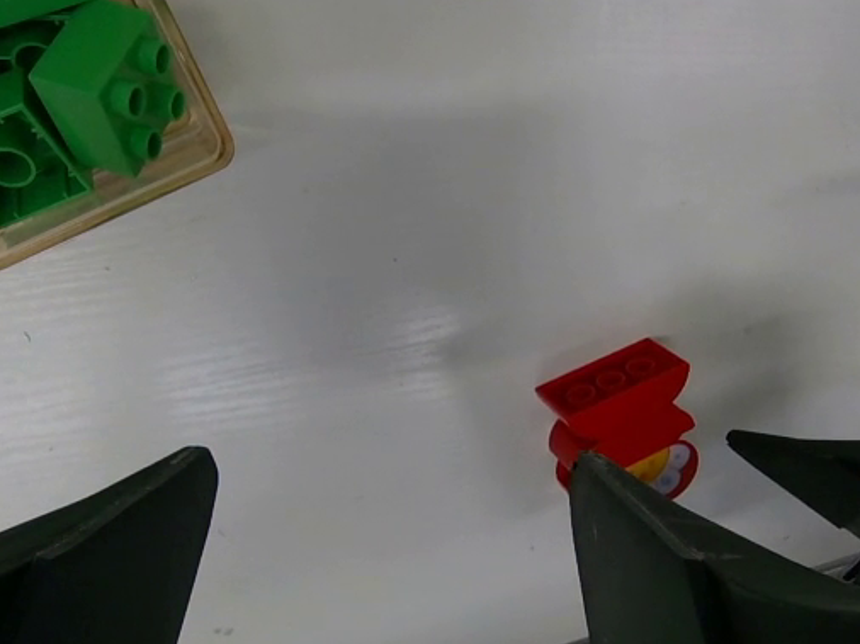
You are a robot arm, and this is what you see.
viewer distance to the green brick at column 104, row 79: 6.5 in
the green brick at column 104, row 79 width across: 1.4 in
